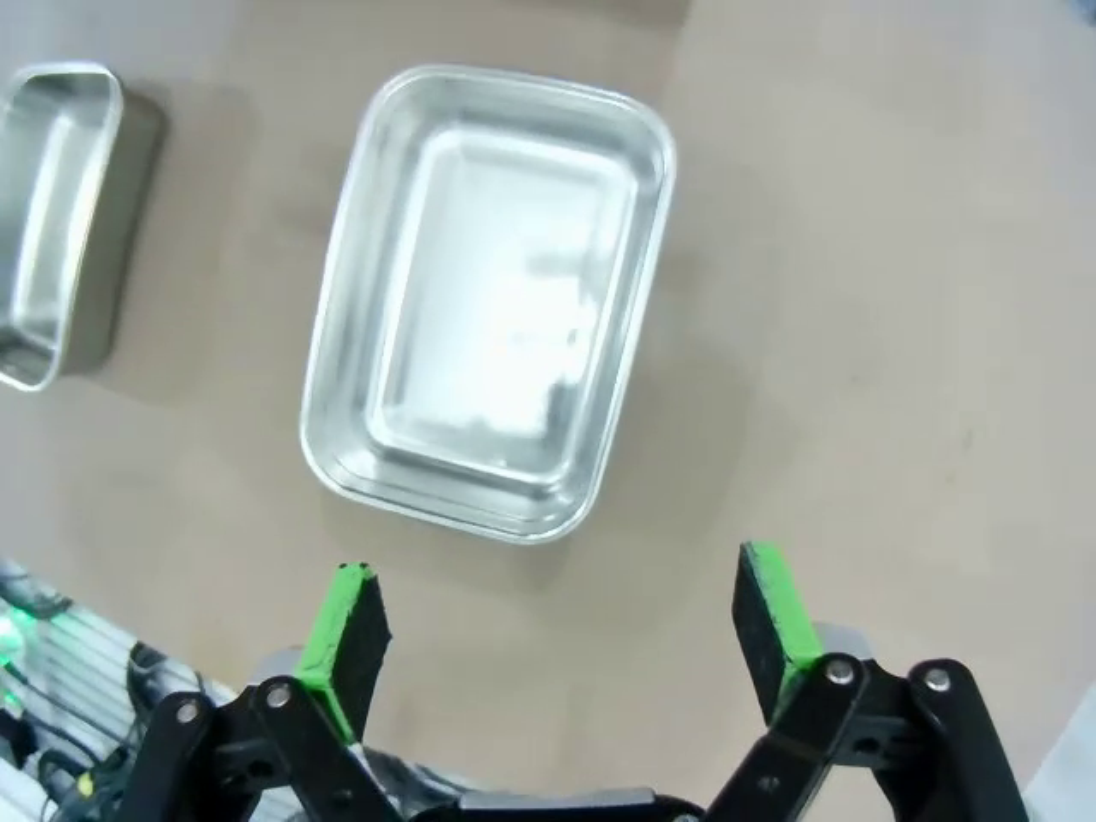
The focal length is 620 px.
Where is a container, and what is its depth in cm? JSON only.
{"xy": [497, 235], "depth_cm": 28.0}
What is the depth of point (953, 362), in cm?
27.4
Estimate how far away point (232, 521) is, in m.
0.317
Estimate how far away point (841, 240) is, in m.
0.270
